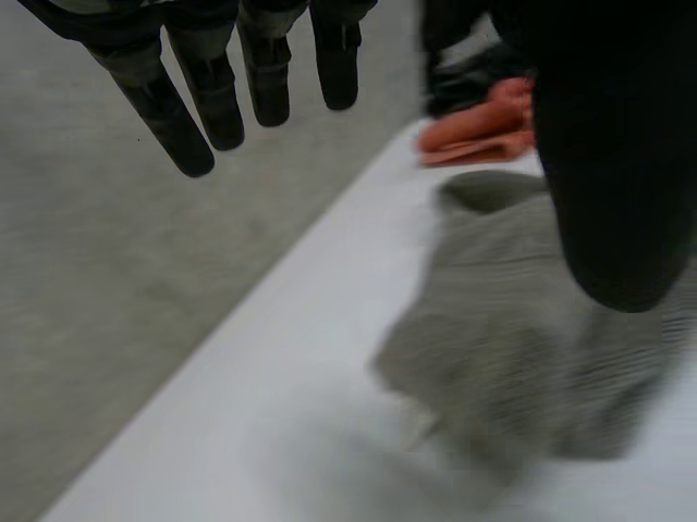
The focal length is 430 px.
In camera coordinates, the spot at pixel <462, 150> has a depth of 58 cm.
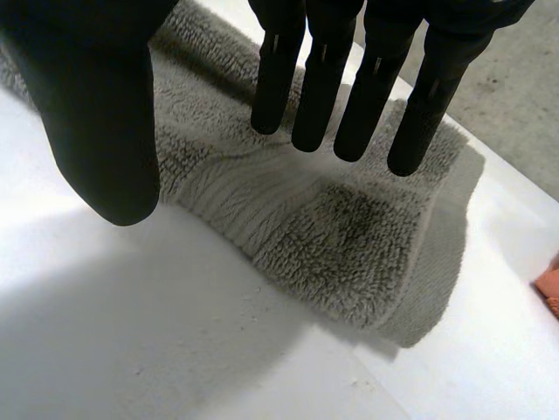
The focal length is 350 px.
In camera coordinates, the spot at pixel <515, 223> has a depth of 33 cm.
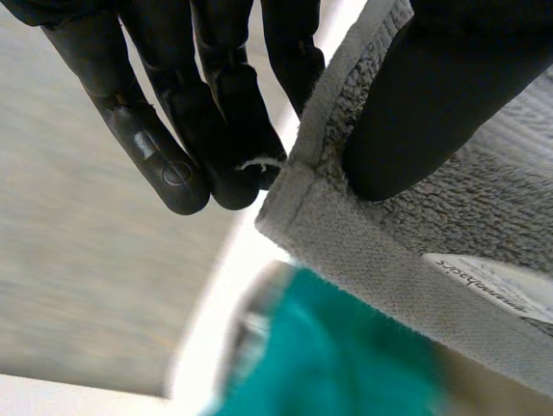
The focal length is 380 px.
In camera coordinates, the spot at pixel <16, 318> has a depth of 52 cm.
